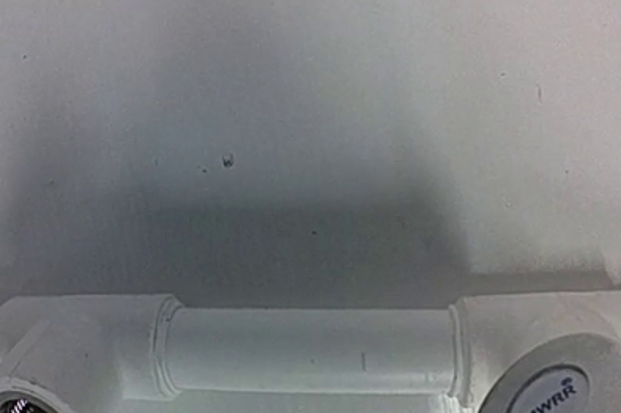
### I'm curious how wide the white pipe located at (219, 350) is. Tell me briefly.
I'd say 23 millimeters.

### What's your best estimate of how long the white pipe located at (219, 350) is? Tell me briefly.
I'd guess 84 millimeters.

